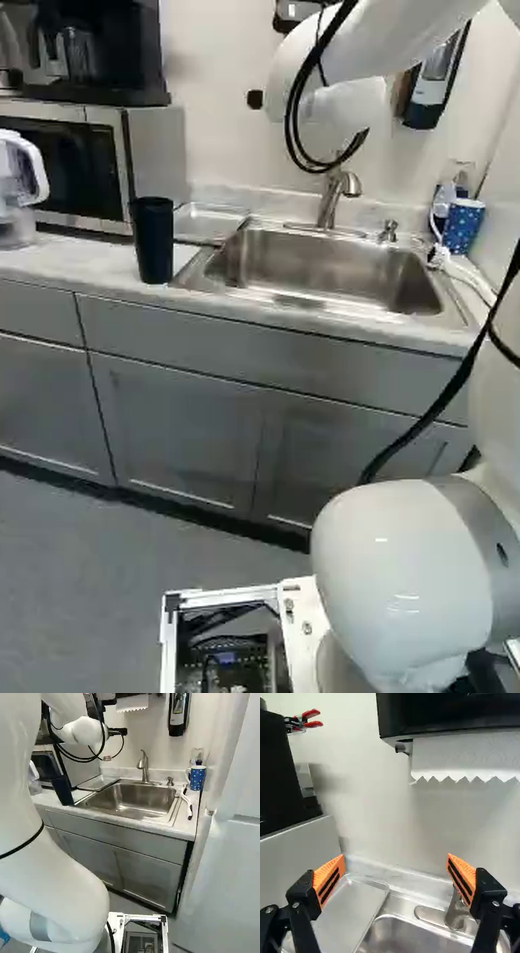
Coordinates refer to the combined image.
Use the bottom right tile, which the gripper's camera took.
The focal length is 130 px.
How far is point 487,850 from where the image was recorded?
1.292ft

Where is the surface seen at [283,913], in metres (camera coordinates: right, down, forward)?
(-0.087, 0.074, 0.103)

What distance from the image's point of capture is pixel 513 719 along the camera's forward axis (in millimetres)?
147

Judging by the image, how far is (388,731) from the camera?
0.206 metres

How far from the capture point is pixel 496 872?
0.402 metres

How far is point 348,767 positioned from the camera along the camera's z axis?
498mm

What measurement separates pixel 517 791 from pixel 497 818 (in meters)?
0.079

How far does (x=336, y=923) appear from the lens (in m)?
0.425

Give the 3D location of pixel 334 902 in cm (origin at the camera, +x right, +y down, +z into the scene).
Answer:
(-22.0, 31.3, 50.2)

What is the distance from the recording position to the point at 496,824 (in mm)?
364

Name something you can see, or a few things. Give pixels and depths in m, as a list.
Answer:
- flat metal tray [348, 909]: 0.471 m
- paper towel dispenser [470, 715]: 0.158 m

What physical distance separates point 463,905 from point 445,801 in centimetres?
29.5

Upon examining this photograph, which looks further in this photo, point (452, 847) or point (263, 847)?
point (452, 847)

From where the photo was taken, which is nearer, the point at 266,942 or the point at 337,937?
the point at 266,942

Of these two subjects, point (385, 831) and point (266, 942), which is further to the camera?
point (385, 831)

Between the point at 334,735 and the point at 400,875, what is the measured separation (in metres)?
0.587

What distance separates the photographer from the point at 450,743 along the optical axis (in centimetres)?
20.1

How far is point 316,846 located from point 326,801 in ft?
0.745
